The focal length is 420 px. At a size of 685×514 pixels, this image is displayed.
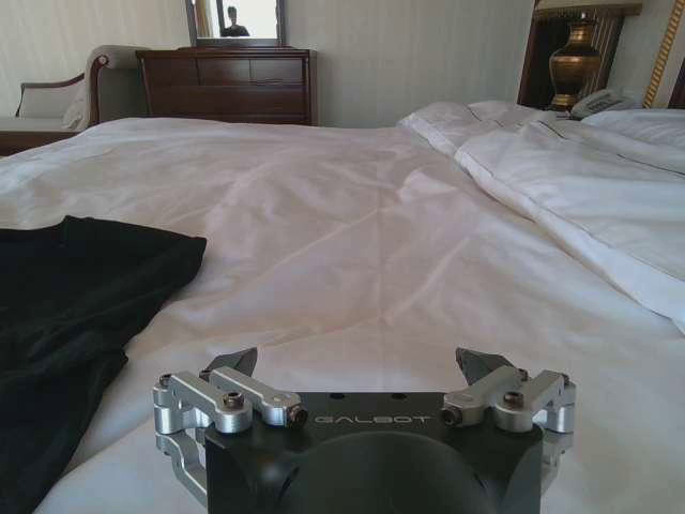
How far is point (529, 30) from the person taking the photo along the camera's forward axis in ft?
9.826

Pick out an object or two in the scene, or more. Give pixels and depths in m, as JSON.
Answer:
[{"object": "dark wooden dresser", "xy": [227, 87], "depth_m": 2.813}, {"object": "clothes", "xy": [75, 290], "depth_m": 0.441}]

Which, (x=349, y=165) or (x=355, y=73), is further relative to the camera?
(x=355, y=73)

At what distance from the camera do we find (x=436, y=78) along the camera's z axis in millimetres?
3170

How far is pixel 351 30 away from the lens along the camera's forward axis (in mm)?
3057

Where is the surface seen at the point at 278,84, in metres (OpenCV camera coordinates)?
(-0.391, -1.179, 2.789)

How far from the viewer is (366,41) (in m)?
3.080

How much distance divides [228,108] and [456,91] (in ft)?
5.624

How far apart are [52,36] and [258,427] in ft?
13.491

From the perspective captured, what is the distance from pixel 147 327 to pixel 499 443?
35.4 cm

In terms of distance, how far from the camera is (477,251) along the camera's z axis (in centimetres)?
49.6

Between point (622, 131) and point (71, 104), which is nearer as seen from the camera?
point (622, 131)

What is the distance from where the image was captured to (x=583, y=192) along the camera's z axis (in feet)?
1.692

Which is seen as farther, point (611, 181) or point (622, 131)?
point (622, 131)

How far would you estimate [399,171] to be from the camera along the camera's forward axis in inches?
32.17

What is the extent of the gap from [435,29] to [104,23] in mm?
2459

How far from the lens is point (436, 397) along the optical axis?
0.139 meters

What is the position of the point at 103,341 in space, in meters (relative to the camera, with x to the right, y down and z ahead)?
(-0.185, 0.064, 0.329)
